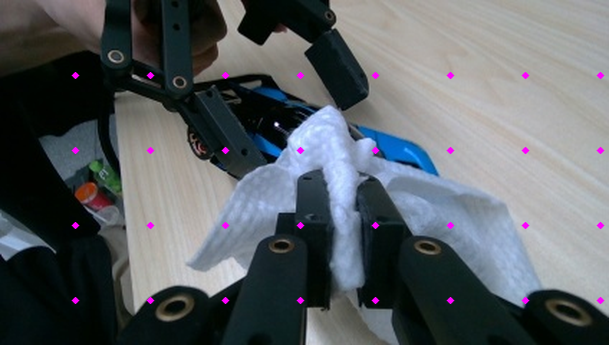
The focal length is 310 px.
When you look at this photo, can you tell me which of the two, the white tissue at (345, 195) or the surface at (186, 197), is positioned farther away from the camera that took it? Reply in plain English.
Of the white tissue at (345, 195) and the surface at (186, 197), the camera is farther from the surface at (186, 197).

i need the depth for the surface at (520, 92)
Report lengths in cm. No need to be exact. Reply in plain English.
The range from the camera to the surface at (520, 92) is 19 centimetres.

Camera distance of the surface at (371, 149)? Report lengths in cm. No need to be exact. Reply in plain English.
The surface at (371, 149) is at a depth of 12 centimetres.

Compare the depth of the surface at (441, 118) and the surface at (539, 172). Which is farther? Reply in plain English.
Given the surface at (441, 118) and the surface at (539, 172), the farther one from the lens is the surface at (441, 118).

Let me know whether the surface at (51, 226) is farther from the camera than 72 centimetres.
no

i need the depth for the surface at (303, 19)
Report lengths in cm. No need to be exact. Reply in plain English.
The range from the camera to the surface at (303, 19) is 16 centimetres.

